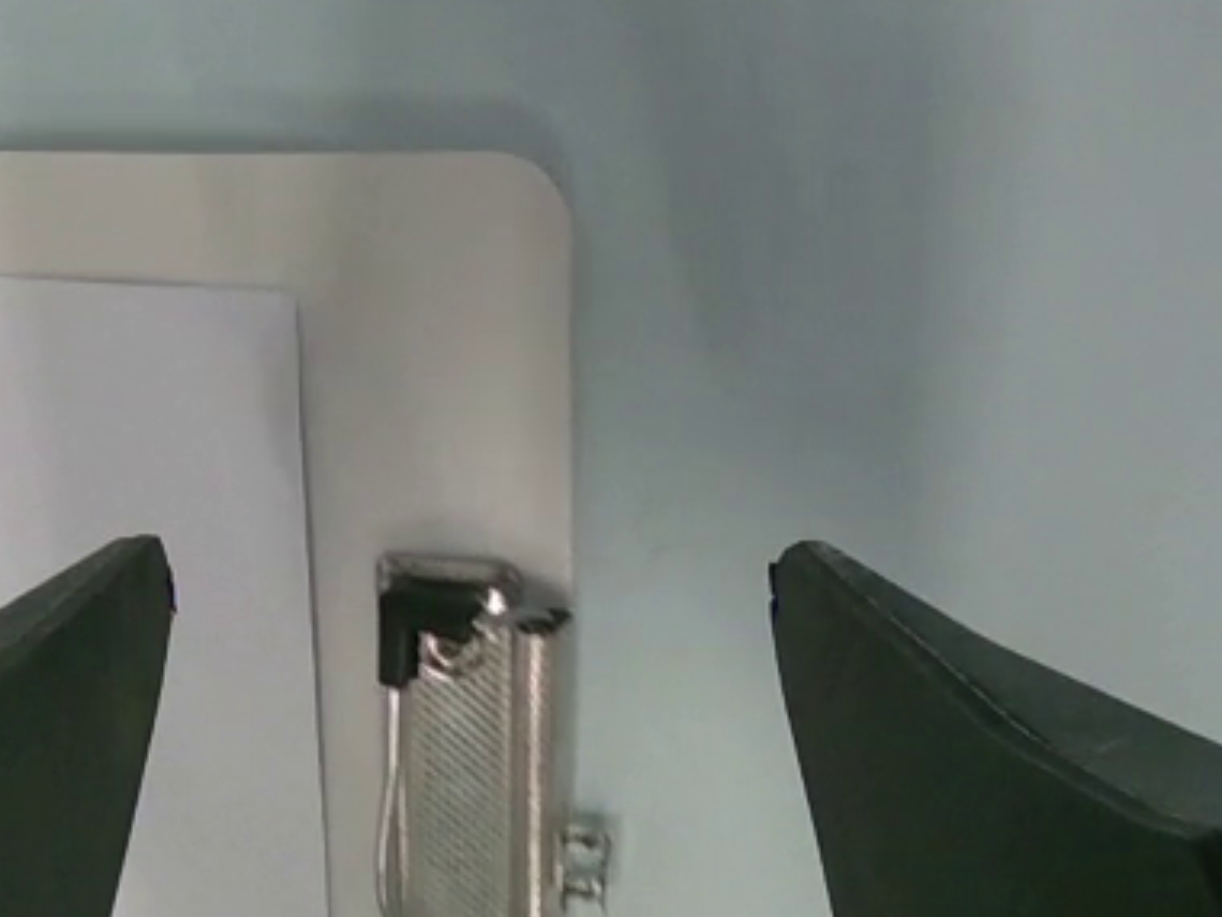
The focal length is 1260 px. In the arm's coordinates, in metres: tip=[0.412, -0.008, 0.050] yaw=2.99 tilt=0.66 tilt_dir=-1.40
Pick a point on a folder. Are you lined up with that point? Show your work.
Folder: pixel (432, 349)
Where the gripper would land if lowered straight down: (527, 481)
Error right in the picture ≈ -0.014 m
Error up in the picture ≈ 0.019 m
Picture right, in the arm's axes = (cos(yaw), sin(yaw)) = (cos(2.99), sin(2.99)) = (-0.989, 0.151)
Picture up, in the arm's axes = (-sin(yaw), cos(yaw)) = (-0.151, -0.989)
Move = error right × picture right + error up × picture up = -0.014 × (-0.989, 0.151) + 0.019 × (-0.151, -0.989) = (0.011, -0.021) m
Goal = tip + move = (0.412, -0.008) + (0.011, -0.021) = (0.423, -0.029) m
Length of the move = √(0.011² + (-0.021)²) = 0.024 m
Lined up (within 0.02 m)? 0.024 ≥ 0.02, so no
